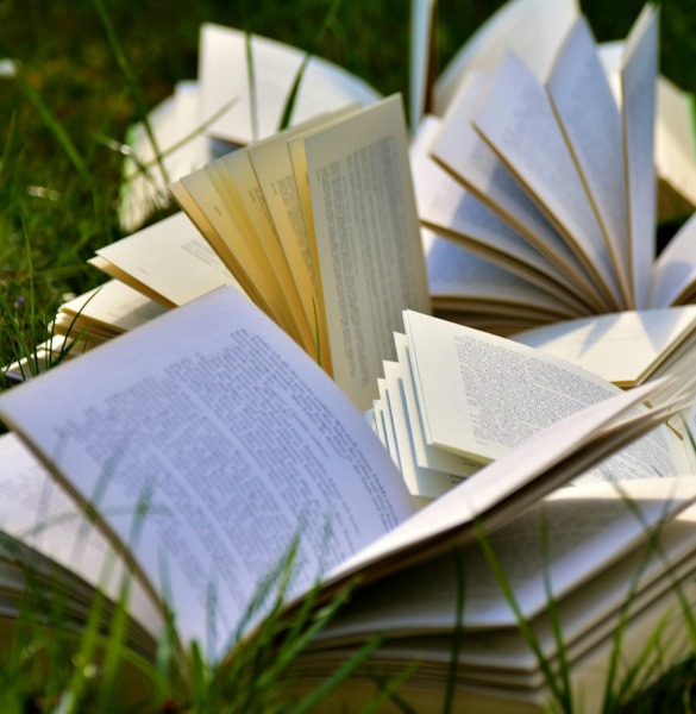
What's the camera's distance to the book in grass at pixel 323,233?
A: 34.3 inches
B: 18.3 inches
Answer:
A
